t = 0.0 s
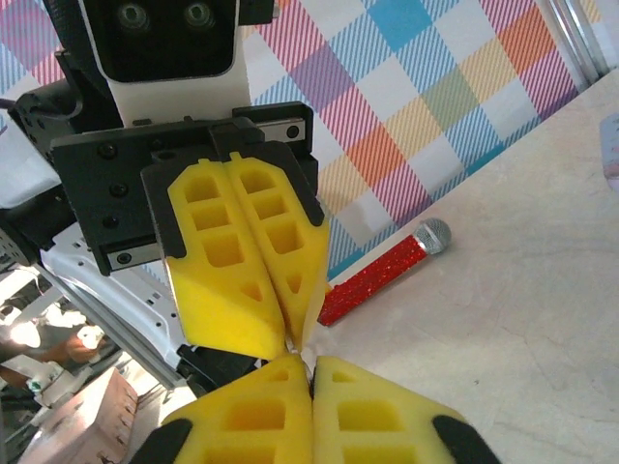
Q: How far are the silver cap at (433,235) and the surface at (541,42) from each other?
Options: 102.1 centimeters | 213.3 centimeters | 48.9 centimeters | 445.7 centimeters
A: 48.9 centimeters
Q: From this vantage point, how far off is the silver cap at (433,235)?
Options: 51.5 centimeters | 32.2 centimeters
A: 51.5 centimeters
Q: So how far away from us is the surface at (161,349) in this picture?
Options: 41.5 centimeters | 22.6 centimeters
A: 41.5 centimeters
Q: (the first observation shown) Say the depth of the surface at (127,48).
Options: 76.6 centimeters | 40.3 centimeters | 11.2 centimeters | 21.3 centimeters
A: 11.2 centimeters
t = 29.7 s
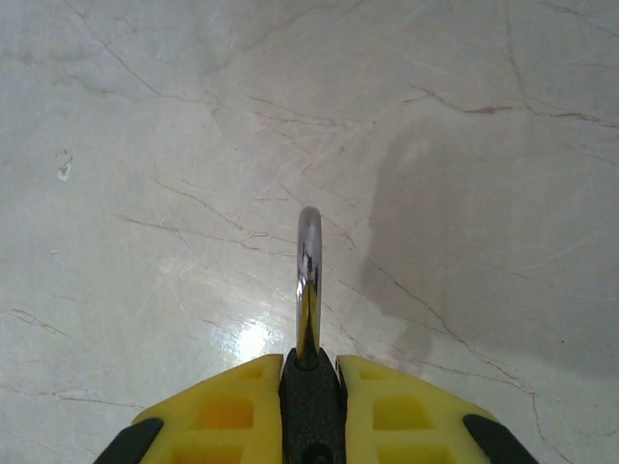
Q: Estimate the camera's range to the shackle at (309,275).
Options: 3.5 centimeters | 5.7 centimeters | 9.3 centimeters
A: 9.3 centimeters
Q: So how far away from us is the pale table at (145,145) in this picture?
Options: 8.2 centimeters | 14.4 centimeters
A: 14.4 centimeters
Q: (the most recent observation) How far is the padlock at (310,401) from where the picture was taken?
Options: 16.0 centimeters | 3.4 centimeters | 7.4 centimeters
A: 7.4 centimeters
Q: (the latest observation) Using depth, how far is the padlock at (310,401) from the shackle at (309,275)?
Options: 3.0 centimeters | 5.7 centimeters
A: 3.0 centimeters
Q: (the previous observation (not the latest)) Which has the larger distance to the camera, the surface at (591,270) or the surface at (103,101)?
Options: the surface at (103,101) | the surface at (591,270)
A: the surface at (591,270)
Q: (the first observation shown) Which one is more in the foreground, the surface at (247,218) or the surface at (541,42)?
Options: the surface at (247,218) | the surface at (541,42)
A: the surface at (247,218)
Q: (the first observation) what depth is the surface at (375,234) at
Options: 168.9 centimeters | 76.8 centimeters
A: 76.8 centimeters
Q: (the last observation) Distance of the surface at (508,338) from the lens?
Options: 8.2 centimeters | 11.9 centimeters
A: 11.9 centimeters
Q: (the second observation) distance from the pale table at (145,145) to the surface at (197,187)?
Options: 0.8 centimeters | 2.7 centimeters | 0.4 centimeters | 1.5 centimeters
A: 2.7 centimeters
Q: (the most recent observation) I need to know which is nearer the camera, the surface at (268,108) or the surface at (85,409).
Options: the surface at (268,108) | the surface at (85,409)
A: the surface at (268,108)
